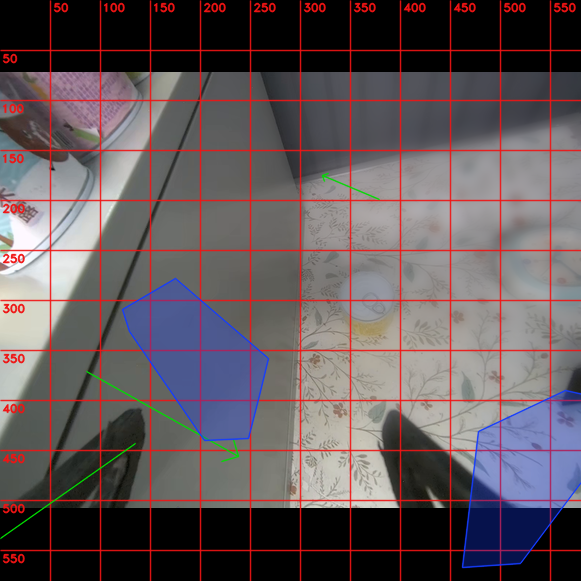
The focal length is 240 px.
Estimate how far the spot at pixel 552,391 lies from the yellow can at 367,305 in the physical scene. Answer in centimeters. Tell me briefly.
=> My estimate is 21.4 centimetres.
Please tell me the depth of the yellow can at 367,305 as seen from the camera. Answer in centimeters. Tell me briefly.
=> Roughly 35.8 centimetres from the viewpoint.
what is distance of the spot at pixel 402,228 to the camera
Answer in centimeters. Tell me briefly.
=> The spot at pixel 402,228 sits about 46.5 centimetres away.
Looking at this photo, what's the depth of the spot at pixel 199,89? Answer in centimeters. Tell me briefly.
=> The spot at pixel 199,89 sits about 17.9 centimetres away.
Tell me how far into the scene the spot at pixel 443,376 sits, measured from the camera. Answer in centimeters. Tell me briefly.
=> Maybe 35.3 centimetres.
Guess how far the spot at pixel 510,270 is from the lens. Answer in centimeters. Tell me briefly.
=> Roughly 35.8 centimetres.
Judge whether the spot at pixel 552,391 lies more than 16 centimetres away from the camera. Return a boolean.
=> true
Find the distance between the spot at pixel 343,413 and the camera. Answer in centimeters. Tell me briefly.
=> Looks like 36.2 centimetres.
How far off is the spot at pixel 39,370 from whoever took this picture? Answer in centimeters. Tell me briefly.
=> Close to 7.7 centimetres.
